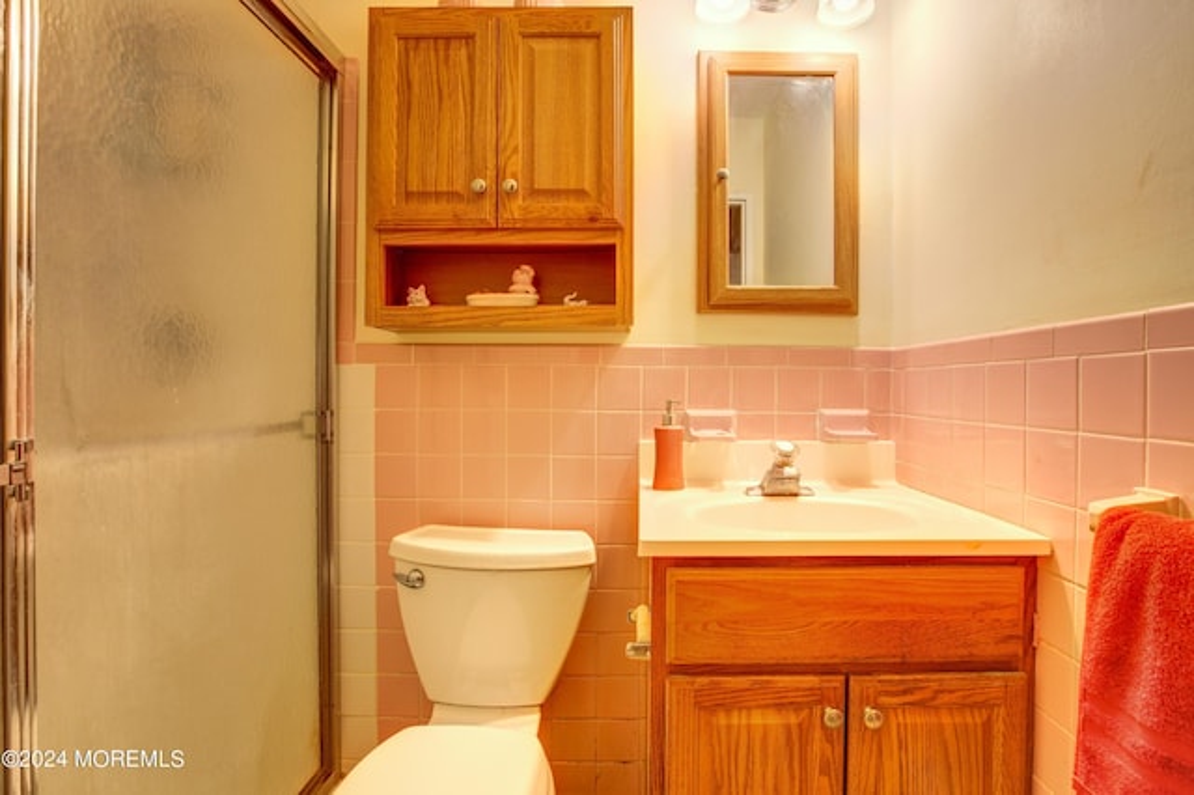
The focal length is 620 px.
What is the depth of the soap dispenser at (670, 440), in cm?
137.0
